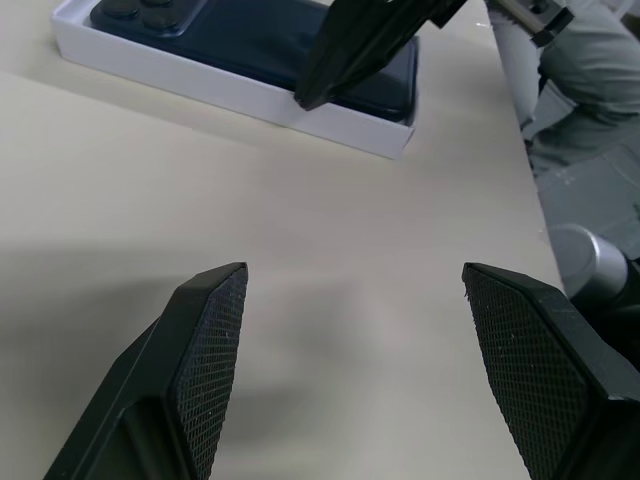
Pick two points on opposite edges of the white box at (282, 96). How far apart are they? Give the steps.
True size: about 17.0 cm
Edges: (52, 20), (409, 138)
Size in pixels = sqrt((409 - 52)^2 + (138 - 20)^2) = 376 px
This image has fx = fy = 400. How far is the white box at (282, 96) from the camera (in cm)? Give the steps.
Distance from the camera = focal length * true size / size in pixels = 400 * 17.0 / 376 = 18.1 cm
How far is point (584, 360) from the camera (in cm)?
6.0
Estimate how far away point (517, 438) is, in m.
0.076
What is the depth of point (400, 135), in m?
0.188
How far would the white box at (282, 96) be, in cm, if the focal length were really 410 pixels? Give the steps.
Distance from the camera = focal length * true size / size in pixels = 410 * 17.0 / 376 = 18.5 cm
